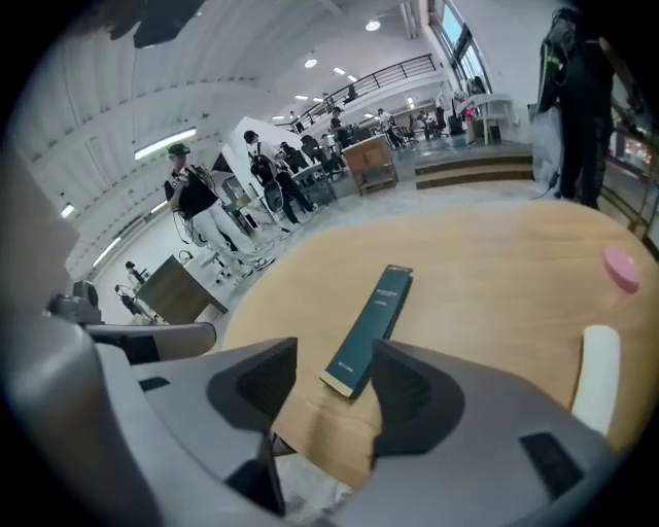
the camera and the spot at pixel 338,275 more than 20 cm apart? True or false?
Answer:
true
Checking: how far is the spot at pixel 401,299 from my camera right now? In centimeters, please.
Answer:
about 18.6 cm
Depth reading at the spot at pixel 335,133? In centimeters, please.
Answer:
about 302.3 cm
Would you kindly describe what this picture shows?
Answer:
A wide-angle view past two grey gripper jaws shows a slim dark green box, a pink round object and a white object on a round wooden table, with several people standing in a large, bright workspace behind.
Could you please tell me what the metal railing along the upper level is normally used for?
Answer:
Keeping people from falling.
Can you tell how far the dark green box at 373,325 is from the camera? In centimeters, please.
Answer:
about 17.3 cm
